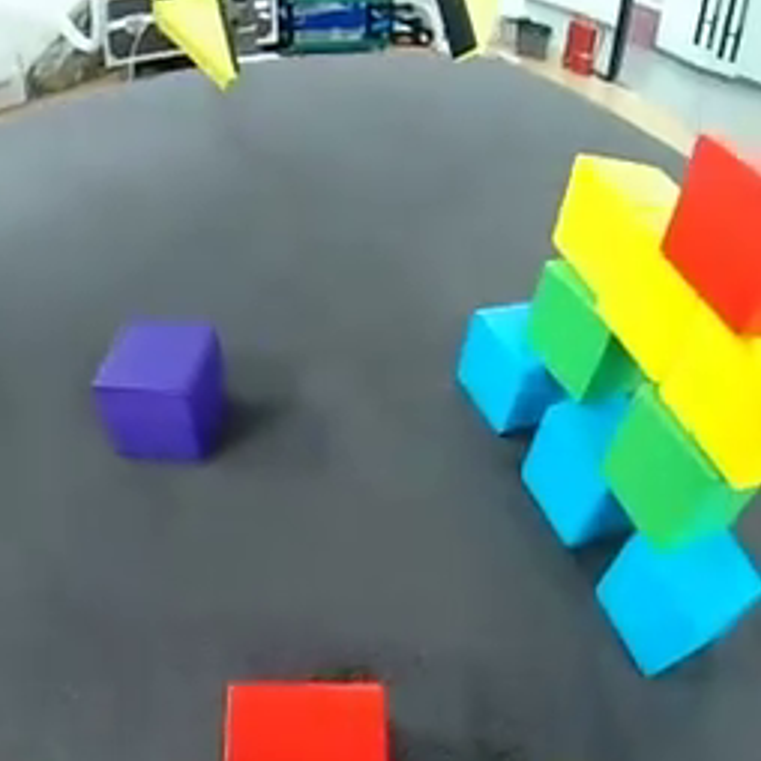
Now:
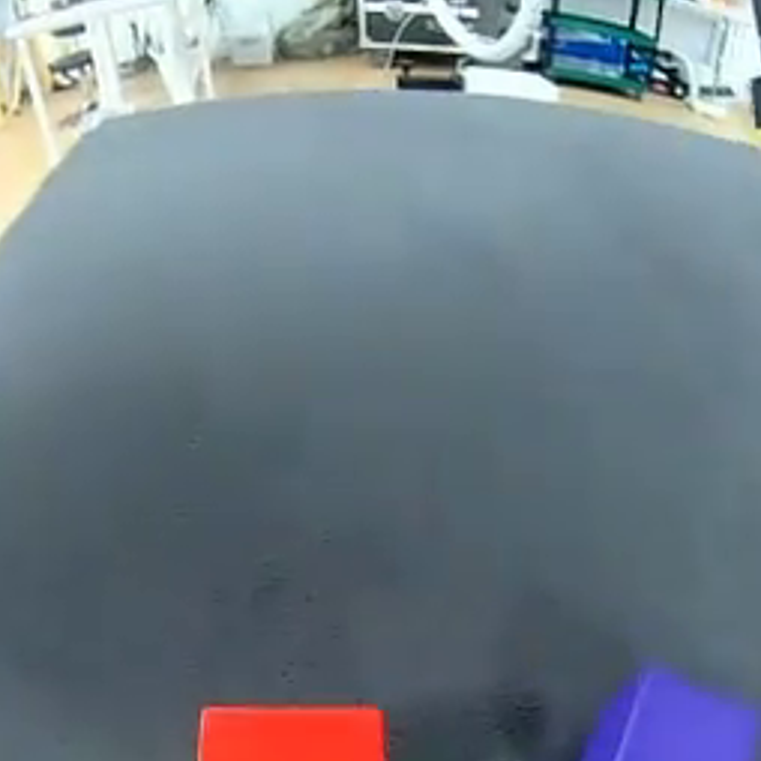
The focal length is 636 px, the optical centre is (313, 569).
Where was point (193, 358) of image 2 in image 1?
out of view
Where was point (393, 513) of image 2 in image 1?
[18, 332]
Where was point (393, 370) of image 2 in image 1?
[28, 264]
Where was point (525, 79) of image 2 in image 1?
[264, 61]
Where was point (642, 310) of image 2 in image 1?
[221, 179]
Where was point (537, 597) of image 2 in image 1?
[105, 343]
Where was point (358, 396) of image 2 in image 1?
[4, 285]
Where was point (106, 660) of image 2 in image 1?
out of view
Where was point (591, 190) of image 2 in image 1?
[208, 119]
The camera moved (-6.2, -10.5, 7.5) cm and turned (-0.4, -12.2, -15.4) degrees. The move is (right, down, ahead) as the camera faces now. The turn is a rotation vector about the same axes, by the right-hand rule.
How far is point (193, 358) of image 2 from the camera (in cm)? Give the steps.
In image 1: out of view, so can't triangulate
Depth ~ 20.5 cm
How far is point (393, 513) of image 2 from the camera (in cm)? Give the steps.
In image 1: (18, 332)
Lens distortion: too large to triangulate
Depth ~ 16.8 cm
